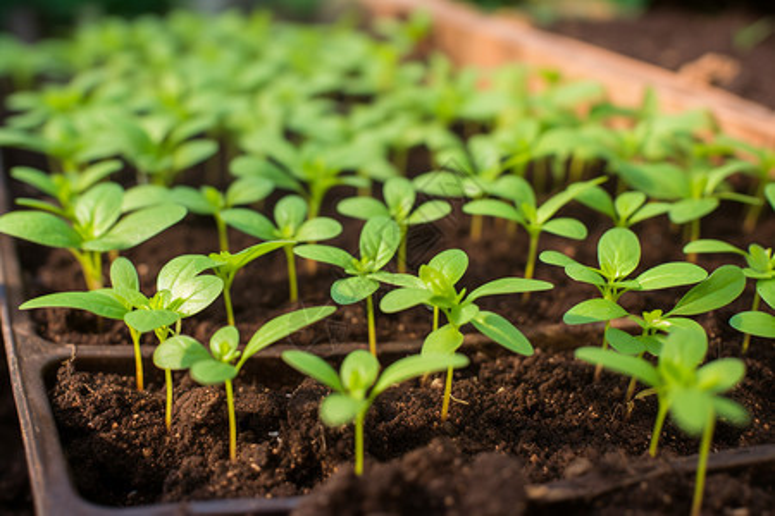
the green sprout at (362,384) width: 40 millimetres
the small green leaf at (712,291) width: 9 millimetres
the green leaf at (80,303) tip-to-tip length: 30 millimetres
the thin stem at (231,418) distance to camera: 306 millimetres
camera depth of the green sprout at (362,384): 284 millimetres
the thin stem at (231,418) ↔ the small green leaf at (712,291) distance: 146 millimetres
